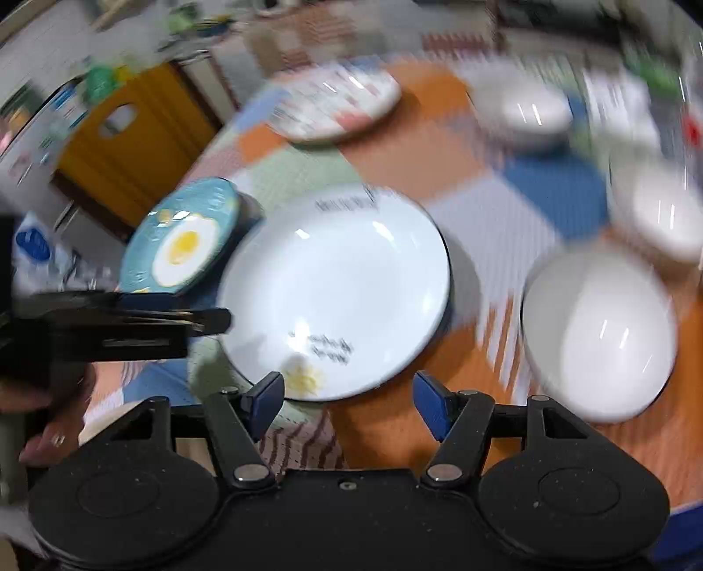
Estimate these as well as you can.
> What depth does the camera see the bowl @ 598,334 at in cm? Reply in plain English.
Depth: 19.2 cm.
> What depth does the camera see the white plate @ 334,290 at in cm? Reply in plain English.
Depth: 28.3 cm.
> What depth does the camera see point 112,388 at in cm? Reply in plain English.
Depth: 32.1 cm.
> What depth does the camera see point 494,208 at in cm? Reply in plain English.
Depth: 28.3 cm.
> What depth does the camera see point 280,172 at in cm? Reply in plain English.
Depth: 40.5 cm.
> What depth does the camera see point 302,55 at in cm? Reply in plain English.
Depth: 115.5 cm.
